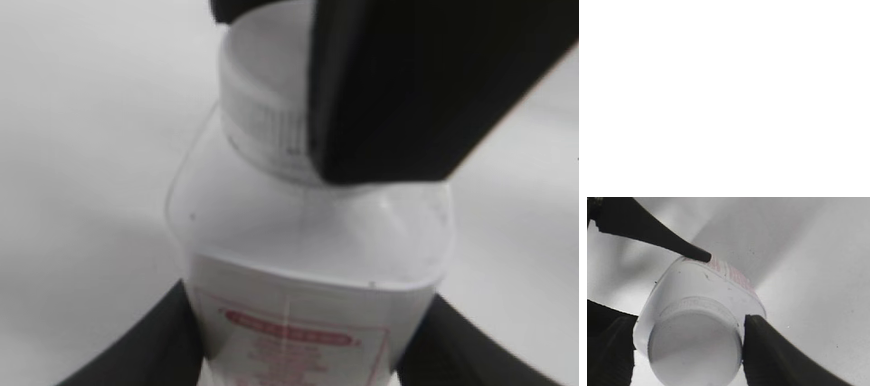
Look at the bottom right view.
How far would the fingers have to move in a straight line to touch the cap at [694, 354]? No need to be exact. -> roughly 9 millimeters
